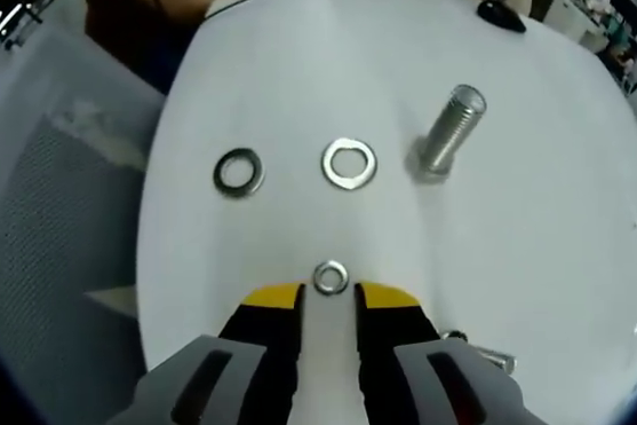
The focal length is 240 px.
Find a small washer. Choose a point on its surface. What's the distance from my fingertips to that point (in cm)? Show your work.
Where the fingertips would meet: pixel (327, 288), depth ≈ 12.5 cm
Small washer: pixel (332, 277), depth ≈ 12.6 cm
Ahead = object depth - fingertip depth = 12.6 - 12.5 = 0.1 cm
Right of the fingertips ≈ 0.2 cm
Down from the fingertips ≈ -0.7 cm
Straight-line distance = √(ahead² + right² + down²) = √(0.1² + 0.2² + (-0.7)²) = 0.7 cm
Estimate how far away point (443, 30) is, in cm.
23.1
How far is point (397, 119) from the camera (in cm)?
17.0
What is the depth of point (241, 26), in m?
0.239
